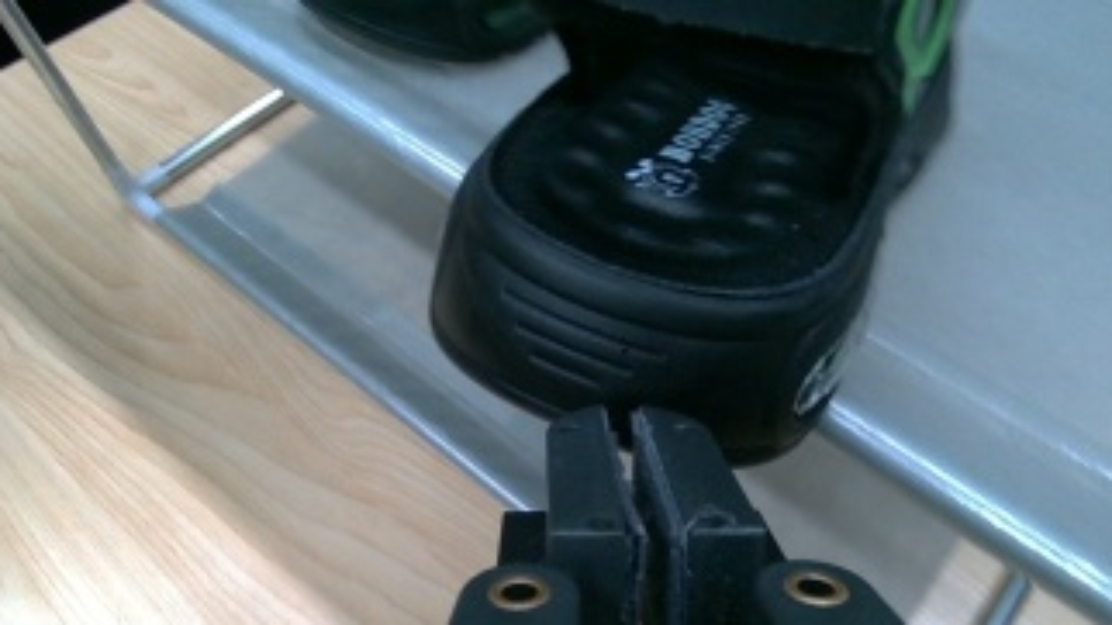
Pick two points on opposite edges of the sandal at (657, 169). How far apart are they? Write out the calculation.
True span ≈ 6.5 cm
Edge pixels: (521, 113), (872, 259)
Apparent span = sqrt((872 - 521)^2 + (259 - 113)^2) = 380 px
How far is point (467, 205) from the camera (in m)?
0.12
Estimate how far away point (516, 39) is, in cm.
19.1
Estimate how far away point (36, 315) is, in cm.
39.0
